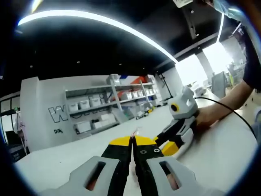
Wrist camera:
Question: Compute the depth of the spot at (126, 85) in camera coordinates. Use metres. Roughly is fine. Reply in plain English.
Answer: From the lens, the spot at (126, 85) is about 3.07 metres away.

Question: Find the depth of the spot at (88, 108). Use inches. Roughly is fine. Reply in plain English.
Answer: Measured from the camera, the spot at (88, 108) is 77 inches away.

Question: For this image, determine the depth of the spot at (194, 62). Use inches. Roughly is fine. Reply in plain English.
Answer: From the viewpoint of this photo, the spot at (194, 62) is 143 inches away.

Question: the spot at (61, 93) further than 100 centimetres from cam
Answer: yep

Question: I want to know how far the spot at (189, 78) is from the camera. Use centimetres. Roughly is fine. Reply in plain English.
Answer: The spot at (189, 78) appears at a camera distance of 403 centimetres.

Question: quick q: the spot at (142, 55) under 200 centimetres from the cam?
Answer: nope

